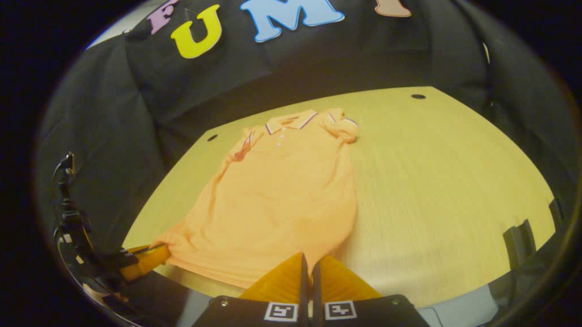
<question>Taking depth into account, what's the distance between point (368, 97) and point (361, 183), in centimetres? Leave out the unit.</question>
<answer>46.6</answer>
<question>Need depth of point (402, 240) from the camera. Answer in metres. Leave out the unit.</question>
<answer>0.176</answer>
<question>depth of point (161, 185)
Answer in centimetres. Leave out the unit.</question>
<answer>56.2</answer>
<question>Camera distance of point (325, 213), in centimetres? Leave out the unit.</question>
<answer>24.8</answer>
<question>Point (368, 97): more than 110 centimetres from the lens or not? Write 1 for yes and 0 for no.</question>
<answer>0</answer>
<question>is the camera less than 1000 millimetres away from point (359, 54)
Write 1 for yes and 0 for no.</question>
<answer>1</answer>
